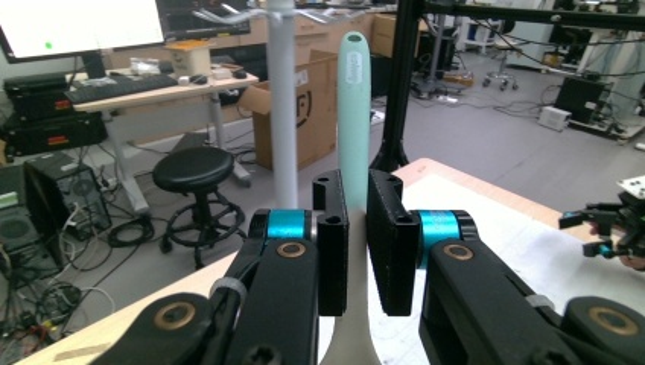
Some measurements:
depth reading for the spot at pixel [531, 146]: 2.75 metres.
point-to-point distance the spot at pixel [531, 146]–the spot at pixel [37, 181]: 3.29 metres.
the spot at pixel [616, 128] depth from viewpoint: 2.95 metres.
